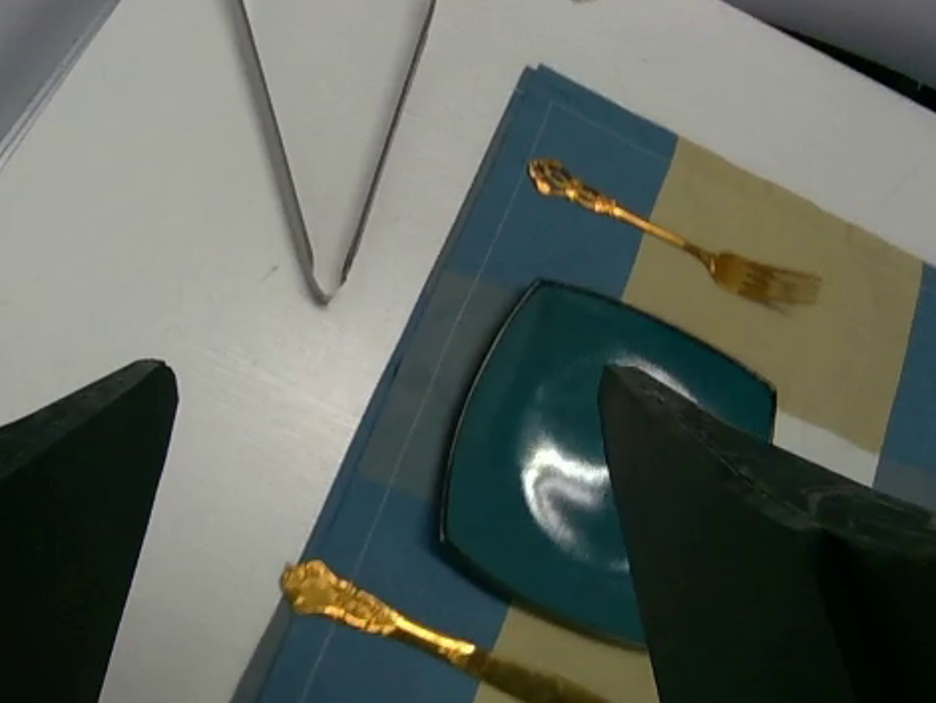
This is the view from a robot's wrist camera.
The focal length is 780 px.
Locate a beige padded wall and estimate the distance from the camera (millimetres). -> Not in frame.
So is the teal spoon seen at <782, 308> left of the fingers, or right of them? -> Not in frame.
